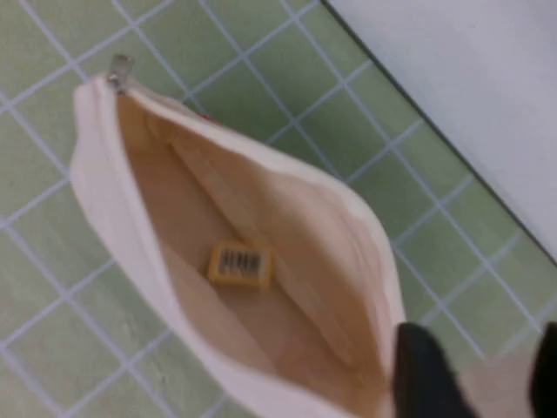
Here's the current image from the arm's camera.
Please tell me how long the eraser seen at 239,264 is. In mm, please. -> 36mm
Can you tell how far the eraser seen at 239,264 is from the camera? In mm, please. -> 295mm
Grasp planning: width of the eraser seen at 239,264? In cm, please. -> 2.4cm
